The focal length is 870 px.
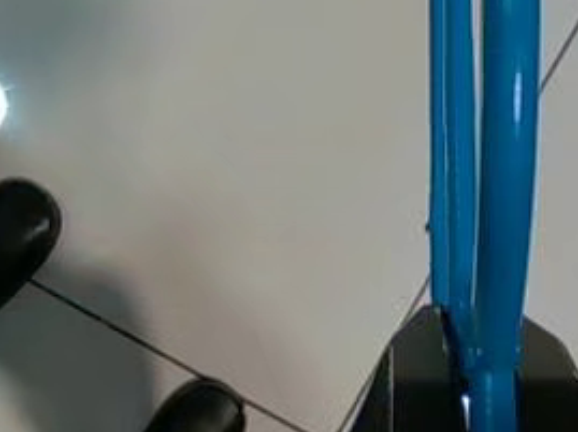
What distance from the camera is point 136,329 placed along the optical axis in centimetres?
69.6

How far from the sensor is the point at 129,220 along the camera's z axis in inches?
27.29

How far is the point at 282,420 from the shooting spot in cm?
69.3

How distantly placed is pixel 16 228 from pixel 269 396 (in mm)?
230

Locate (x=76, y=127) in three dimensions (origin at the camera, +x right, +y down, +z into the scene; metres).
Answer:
(-0.163, -0.068, 0.692)

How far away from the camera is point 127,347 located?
27.40 inches

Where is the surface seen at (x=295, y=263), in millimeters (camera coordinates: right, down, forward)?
(5, 37, 695)

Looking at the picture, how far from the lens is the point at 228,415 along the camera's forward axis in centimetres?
68.5

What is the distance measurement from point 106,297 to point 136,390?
77 mm

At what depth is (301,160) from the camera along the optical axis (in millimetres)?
698

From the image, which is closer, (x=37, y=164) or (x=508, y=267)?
(x=508, y=267)

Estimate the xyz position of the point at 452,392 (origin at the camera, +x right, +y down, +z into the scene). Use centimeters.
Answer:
(1.5, 1.6, 7.9)

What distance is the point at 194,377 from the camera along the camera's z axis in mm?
698

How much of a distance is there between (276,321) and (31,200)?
0.676 ft

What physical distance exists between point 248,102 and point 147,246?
13.8 centimetres

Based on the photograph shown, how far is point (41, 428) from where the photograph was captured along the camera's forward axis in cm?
69.0

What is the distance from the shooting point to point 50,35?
2.269 feet

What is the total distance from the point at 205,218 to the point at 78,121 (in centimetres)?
12.2

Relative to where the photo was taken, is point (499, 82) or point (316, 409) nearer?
point (499, 82)

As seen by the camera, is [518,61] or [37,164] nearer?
[518,61]
